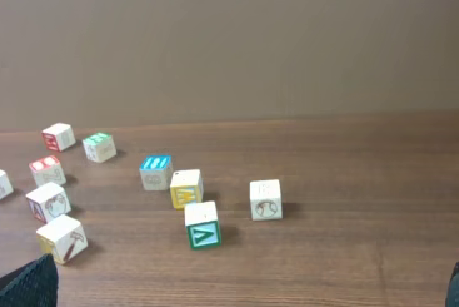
[INFO] fingertip-to-green-faced cube at (201, 224) lateral offset: 0.048 m left.
[INFO] gripper tip distance to the small wooden cube at (60, 234): 0.330 m.
[INFO] end effector to the green-faced cube at (201, 224) axial: 0.229 m.
